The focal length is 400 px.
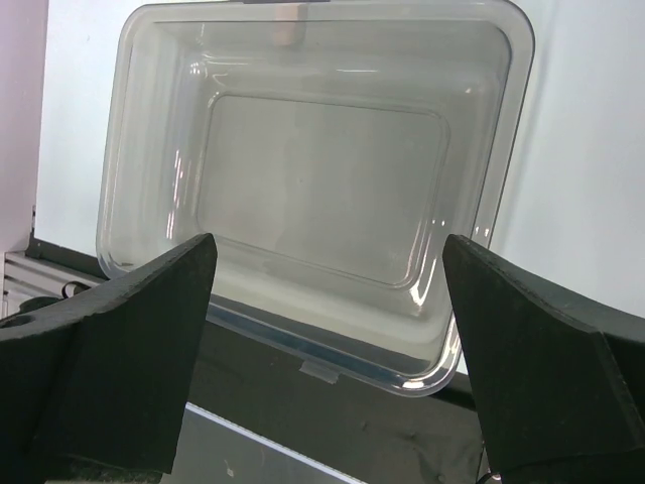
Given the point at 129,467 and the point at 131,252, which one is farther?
the point at 131,252

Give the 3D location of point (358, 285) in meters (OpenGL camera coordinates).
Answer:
(0.033, -0.044, -0.424)

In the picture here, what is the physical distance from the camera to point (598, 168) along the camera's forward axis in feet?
1.137

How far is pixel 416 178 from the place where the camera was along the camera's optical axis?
16.02 inches

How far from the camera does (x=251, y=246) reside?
0.484 m

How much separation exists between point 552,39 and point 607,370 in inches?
16.18

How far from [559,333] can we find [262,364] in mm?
415

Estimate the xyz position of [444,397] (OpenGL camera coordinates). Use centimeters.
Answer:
(11.2, -14.5, -37.3)

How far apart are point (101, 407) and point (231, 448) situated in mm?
430

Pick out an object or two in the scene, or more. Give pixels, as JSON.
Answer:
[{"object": "clear plastic bin", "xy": [113, 182]}]

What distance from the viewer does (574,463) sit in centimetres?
7.6

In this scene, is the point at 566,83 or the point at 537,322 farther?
the point at 566,83

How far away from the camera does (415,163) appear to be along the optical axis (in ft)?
1.334

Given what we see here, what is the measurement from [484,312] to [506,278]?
1.6 centimetres

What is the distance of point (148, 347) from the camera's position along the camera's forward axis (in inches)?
4.07

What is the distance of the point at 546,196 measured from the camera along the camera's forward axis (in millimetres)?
361

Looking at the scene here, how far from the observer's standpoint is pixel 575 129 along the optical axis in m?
0.357

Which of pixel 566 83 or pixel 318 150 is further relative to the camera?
pixel 318 150
